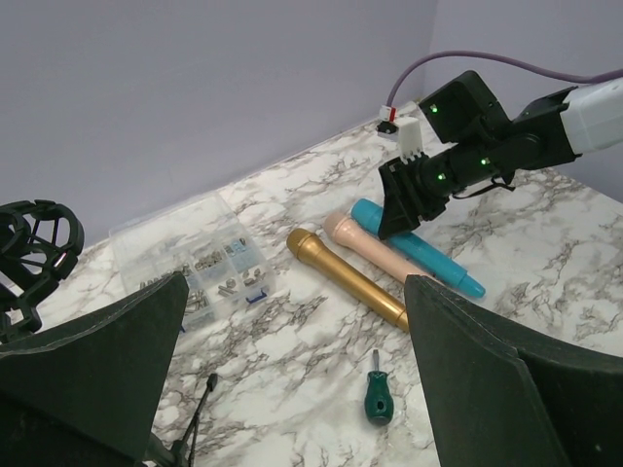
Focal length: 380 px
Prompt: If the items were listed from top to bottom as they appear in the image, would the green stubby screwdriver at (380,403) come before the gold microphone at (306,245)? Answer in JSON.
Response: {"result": "no"}

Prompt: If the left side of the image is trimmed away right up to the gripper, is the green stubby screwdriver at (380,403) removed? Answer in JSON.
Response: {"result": "no"}

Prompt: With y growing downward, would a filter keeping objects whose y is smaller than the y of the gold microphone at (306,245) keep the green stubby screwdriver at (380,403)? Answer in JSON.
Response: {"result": "no"}

